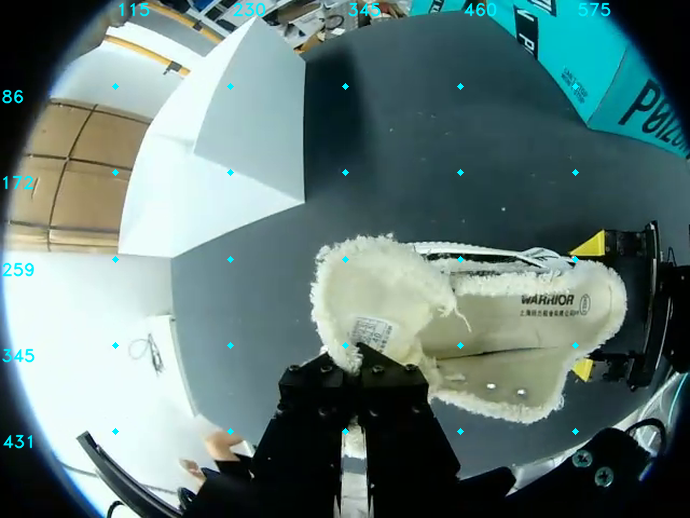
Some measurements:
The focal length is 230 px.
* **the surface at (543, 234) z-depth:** 6 inches
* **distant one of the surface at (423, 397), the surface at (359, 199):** the surface at (359, 199)
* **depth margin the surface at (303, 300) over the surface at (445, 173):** 2 inches
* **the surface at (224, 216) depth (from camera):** 9 inches
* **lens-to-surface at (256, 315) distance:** 11 inches
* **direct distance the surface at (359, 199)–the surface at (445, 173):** 3 inches
